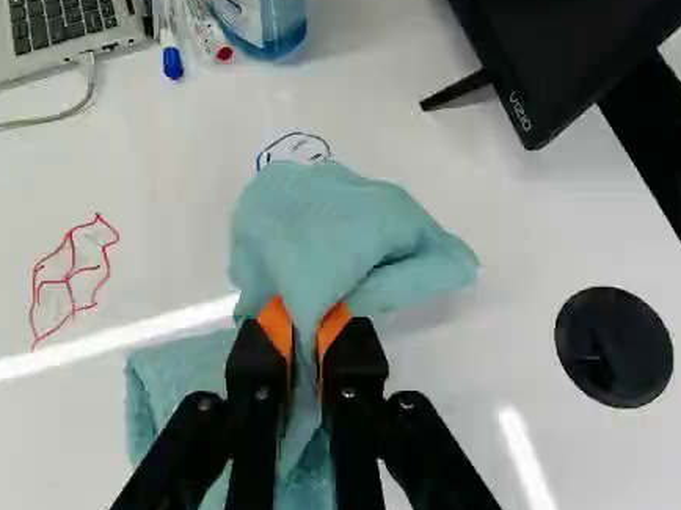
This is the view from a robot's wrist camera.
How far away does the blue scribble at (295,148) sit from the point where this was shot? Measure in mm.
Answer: about 339 mm
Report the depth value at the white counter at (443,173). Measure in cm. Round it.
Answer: about 33 cm
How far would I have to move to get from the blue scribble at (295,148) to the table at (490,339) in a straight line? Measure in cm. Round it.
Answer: about 23 cm
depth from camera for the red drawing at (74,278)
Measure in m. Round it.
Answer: about 0.31 m
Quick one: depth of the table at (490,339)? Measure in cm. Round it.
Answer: about 29 cm
